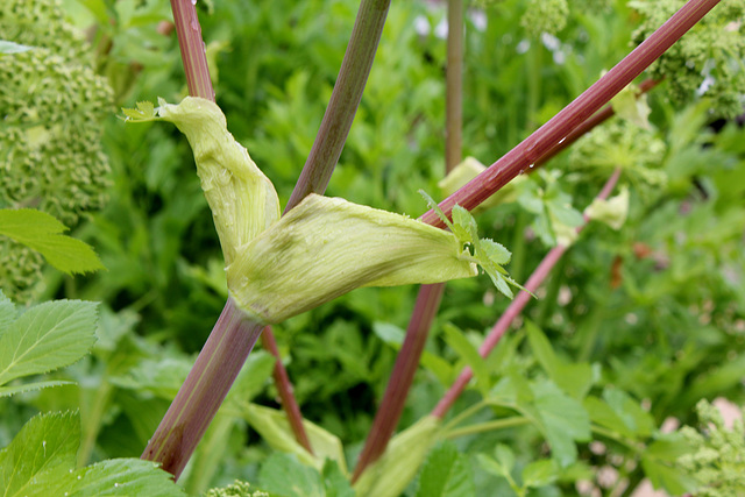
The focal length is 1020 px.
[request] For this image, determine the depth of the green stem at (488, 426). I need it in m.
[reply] Roughly 0.719 m.
